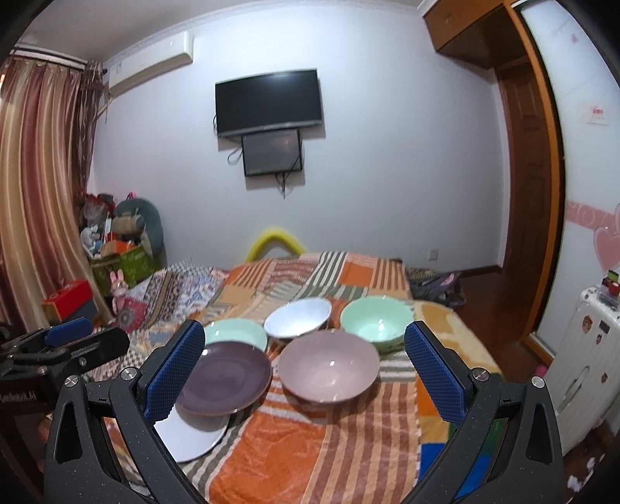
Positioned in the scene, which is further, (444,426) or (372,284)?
(372,284)

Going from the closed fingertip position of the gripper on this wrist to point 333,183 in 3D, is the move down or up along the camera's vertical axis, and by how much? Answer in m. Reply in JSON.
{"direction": "up", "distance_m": 0.539}

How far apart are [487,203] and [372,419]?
84.25 inches

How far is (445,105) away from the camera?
1361 mm

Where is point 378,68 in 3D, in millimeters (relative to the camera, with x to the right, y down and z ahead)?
(547, -1387, 1294)

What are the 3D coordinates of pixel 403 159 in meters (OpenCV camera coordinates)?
(0.718, -0.704, 1.515)

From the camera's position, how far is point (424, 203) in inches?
63.67

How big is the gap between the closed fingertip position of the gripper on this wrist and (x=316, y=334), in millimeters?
293

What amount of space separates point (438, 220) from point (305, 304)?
1.596 meters

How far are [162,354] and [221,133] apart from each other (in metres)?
1.656

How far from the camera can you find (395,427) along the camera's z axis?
237 millimetres

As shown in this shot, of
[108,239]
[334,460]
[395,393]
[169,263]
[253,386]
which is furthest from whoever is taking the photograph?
[169,263]

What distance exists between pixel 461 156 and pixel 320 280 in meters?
1.640

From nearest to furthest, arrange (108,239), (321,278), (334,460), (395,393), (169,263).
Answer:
(334,460) < (395,393) < (321,278) < (108,239) < (169,263)

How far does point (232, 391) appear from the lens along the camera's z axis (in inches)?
13.83

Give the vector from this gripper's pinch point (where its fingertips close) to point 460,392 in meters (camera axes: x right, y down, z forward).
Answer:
(0.053, 0.010, -0.069)

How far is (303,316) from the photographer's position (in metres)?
0.521

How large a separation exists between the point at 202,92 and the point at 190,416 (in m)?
1.891

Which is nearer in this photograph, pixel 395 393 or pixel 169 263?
pixel 395 393

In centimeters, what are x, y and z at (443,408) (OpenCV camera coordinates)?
(5.5, 5.9, 6.8)

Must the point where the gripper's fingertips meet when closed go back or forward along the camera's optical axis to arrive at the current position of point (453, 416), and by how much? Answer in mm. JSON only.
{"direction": "back", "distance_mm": 69}

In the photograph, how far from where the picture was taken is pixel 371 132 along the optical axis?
4.792 feet

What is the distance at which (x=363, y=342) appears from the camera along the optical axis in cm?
36.9

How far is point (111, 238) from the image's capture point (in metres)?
1.304

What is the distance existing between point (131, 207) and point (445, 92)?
2.636 meters

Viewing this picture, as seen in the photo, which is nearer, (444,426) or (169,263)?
(444,426)

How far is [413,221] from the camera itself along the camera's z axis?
166.3cm
